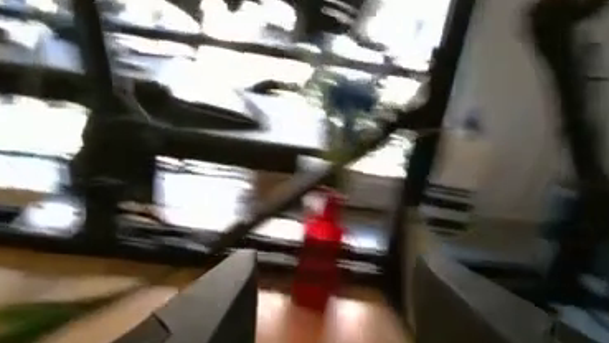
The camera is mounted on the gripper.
Query: What's the range from the camera to the spot at pixel (284, 277)?
Options: 316 millimetres | 674 millimetres | 1435 millimetres
Result: 674 millimetres
Query: How far away from the viewer does the spot at pixel (395, 154) sit?
Options: 165 millimetres | 1233 millimetres | 631 millimetres | 323 millimetres
Result: 631 millimetres
Query: I want to know how far the spot at pixel (415, 101) is from the camera.
Options: 606 millimetres | 191 millimetres | 340 millimetres | 107 millimetres
Result: 606 millimetres
Query: The spot at pixel (226, 281) is how far from the spot at pixel (284, 277)?
Options: 597 millimetres | 1286 millimetres
Result: 597 millimetres
Query: distance the spot at pixel (415, 101) and the spot at pixel (81, 28)
Options: 82 millimetres | 377 millimetres | 176 millimetres | 38 millimetres
Result: 377 millimetres
Query: Looking at this photo, what's the depth of the spot at pixel (141, 134)?
Options: 2338 millimetres | 4658 millimetres | 589 millimetres | 1173 millimetres
Result: 589 millimetres
